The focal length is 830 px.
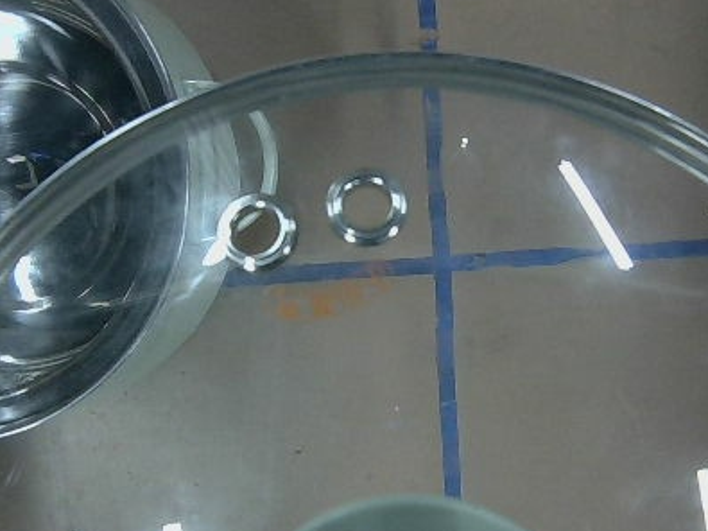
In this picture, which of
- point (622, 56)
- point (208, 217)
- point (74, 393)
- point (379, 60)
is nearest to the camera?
point (379, 60)

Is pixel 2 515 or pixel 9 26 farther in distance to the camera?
pixel 2 515

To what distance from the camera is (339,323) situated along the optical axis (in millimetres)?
495

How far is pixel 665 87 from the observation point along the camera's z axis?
48.1cm

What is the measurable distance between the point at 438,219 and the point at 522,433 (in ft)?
0.454

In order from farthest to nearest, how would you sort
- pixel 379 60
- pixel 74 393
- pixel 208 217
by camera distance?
pixel 208 217 > pixel 74 393 > pixel 379 60

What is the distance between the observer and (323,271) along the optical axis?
494mm

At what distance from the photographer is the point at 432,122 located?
48.7 cm

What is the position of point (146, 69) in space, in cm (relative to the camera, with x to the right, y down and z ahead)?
(-9.1, -8.5, 36.8)

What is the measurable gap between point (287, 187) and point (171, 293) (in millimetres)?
117

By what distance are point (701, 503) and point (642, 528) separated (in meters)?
0.038

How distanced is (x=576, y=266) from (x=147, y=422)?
0.274m

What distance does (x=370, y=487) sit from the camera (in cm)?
50.0

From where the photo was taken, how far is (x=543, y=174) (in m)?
0.486

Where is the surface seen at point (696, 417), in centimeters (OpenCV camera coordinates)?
(20.5, 9.1, 49.1)

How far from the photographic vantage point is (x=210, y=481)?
1.650 ft

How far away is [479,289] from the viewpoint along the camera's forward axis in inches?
19.34

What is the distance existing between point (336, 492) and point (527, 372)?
13.8 cm

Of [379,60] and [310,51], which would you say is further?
[310,51]

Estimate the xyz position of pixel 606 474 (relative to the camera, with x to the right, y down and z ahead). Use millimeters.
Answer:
(153, 126, 495)

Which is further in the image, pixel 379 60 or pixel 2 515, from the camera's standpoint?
pixel 2 515

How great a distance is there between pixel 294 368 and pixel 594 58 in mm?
250

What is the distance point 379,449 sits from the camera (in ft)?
1.635
